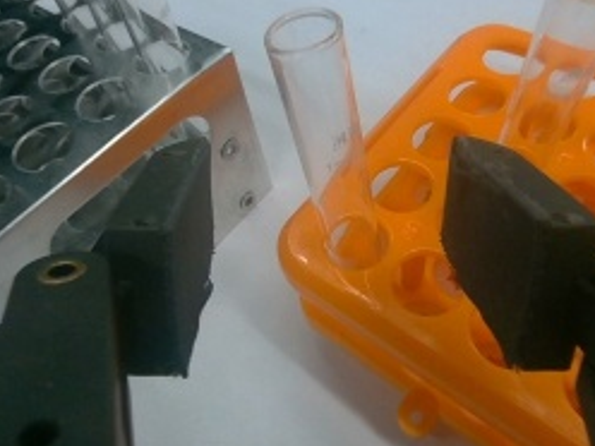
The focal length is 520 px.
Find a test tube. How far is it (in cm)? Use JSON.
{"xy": [305, 41], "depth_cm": 9.9}
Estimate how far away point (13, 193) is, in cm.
14.3
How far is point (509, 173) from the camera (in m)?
0.08
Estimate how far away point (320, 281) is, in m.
0.14
